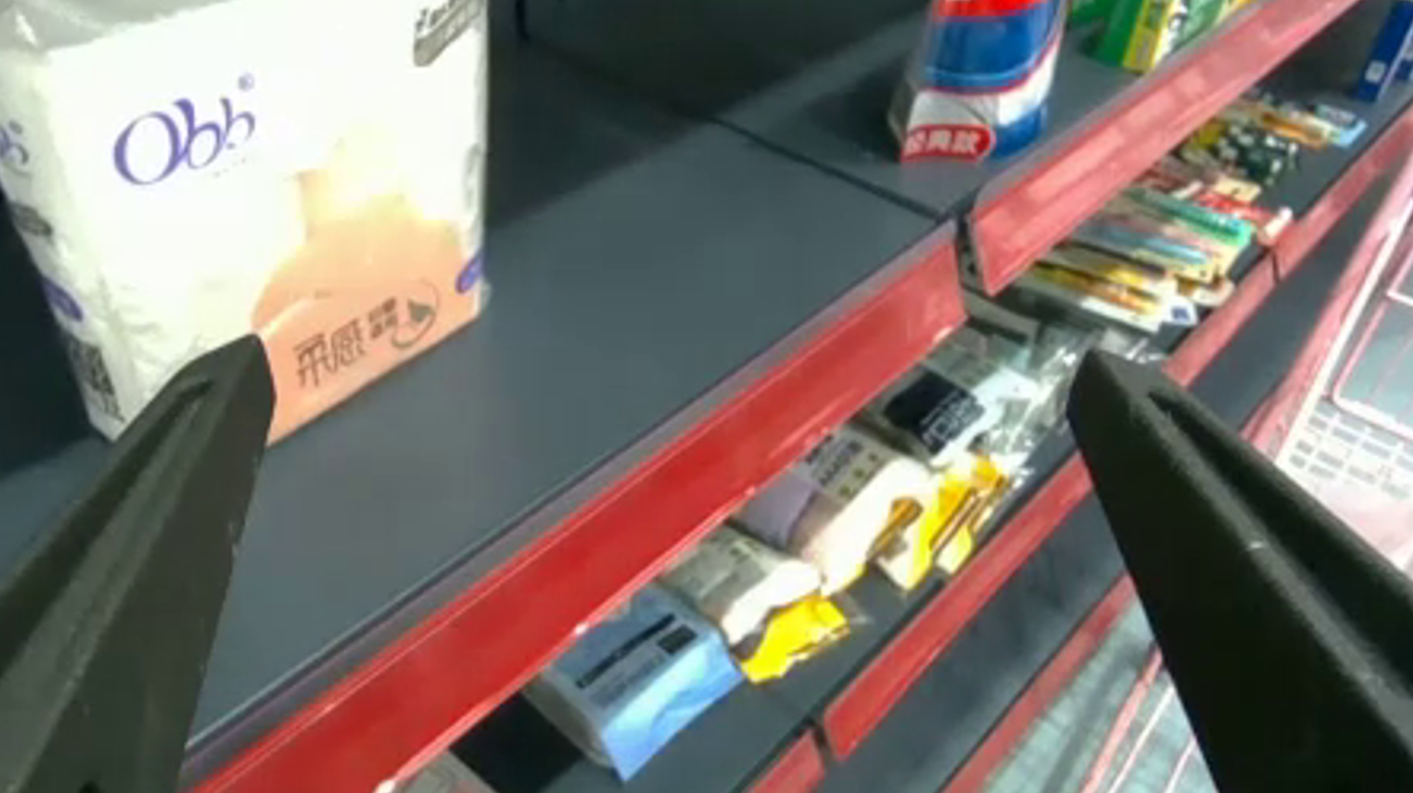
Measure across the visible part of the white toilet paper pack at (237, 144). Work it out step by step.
Actual size ≈ 15.1 cm
Edge pixels: (5, 194), (481, 92)
Size in the image = sqrt((481 - 5)^2 + (194 - 92)^2) = 487 px
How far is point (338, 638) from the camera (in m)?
0.320
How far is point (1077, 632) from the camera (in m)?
1.292
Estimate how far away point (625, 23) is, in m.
0.660
